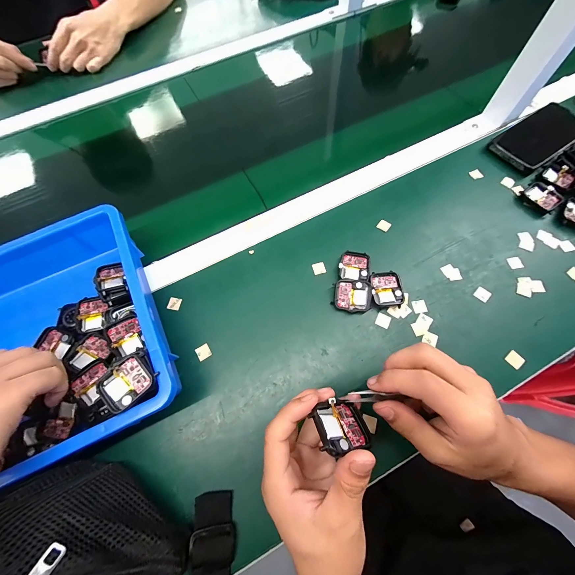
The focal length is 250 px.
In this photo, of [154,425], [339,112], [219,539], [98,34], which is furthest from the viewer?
[339,112]

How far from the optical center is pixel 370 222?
0.359m

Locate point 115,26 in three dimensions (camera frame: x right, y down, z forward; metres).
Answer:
(-0.364, -0.552, 0.539)

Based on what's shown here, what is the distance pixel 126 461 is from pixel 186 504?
7.5cm

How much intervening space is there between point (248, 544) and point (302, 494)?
0.113m

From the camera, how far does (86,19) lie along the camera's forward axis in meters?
0.498

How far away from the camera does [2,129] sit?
0.499 meters

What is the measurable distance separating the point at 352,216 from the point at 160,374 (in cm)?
30.3

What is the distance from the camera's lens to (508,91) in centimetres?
37.7

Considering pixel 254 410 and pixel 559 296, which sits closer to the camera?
pixel 254 410

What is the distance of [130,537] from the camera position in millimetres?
204

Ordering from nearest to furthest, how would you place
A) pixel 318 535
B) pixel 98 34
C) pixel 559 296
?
pixel 318 535 < pixel 559 296 < pixel 98 34

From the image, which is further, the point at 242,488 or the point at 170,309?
the point at 170,309

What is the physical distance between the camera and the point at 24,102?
0.535 meters

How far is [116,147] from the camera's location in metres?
0.791

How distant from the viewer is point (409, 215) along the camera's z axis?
35.8 centimetres

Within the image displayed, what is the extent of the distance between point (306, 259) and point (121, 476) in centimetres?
29.8

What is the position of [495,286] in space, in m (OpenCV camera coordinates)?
(0.259, -0.001, 0.317)

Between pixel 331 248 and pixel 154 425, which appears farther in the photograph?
pixel 331 248

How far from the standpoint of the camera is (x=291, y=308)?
320mm

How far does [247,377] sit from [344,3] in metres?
0.804

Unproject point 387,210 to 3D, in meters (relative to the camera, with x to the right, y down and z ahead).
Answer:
(0.141, -0.109, 0.362)

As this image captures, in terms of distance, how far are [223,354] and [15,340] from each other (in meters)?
0.300
